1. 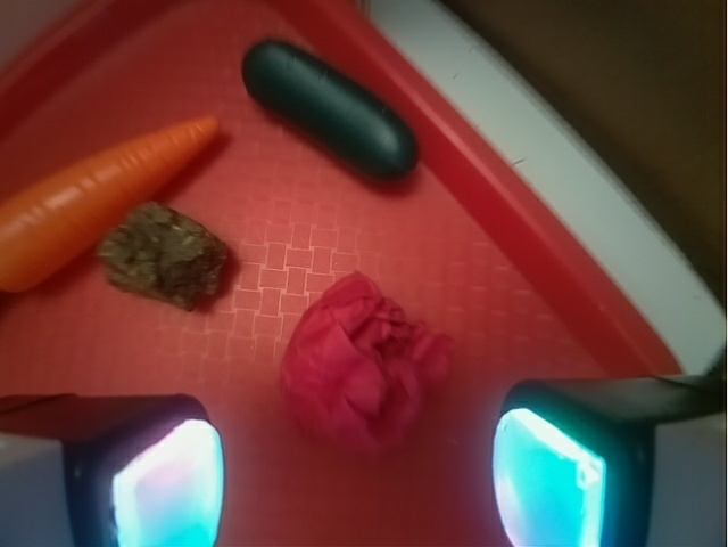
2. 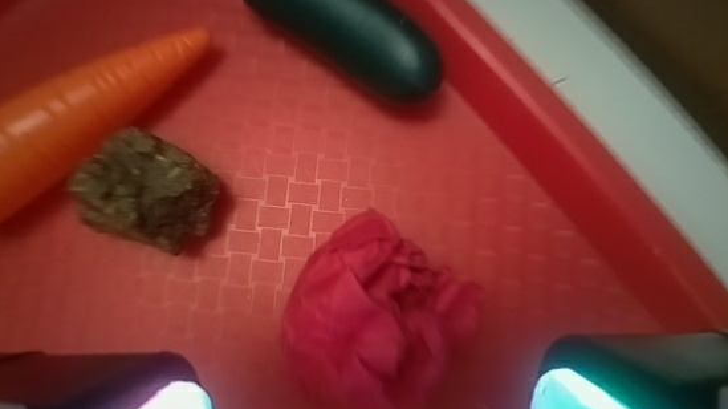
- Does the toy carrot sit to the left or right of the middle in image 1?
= left
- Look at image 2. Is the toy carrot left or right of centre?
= left
